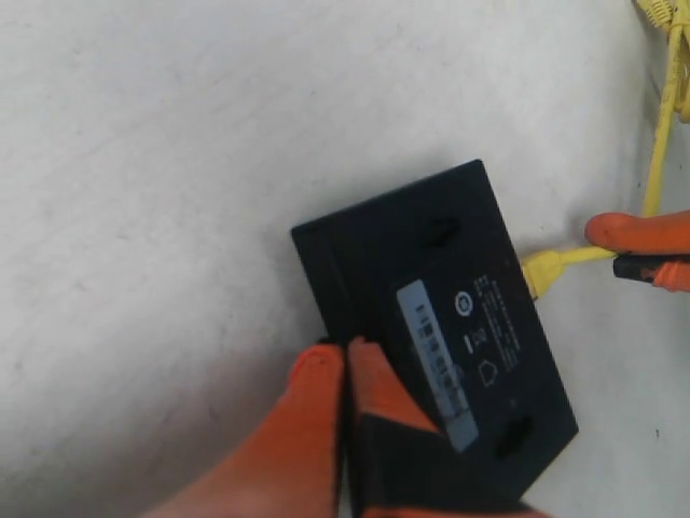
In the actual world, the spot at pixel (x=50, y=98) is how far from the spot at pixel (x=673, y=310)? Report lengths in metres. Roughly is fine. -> 0.27
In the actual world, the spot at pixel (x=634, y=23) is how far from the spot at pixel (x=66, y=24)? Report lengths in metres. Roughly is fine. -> 0.28
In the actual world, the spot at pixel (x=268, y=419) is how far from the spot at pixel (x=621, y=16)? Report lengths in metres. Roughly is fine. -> 0.29
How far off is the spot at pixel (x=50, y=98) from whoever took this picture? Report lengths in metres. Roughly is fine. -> 0.11
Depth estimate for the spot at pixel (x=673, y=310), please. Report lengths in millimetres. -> 255
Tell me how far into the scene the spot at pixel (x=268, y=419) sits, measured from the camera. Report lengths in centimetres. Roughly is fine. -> 8
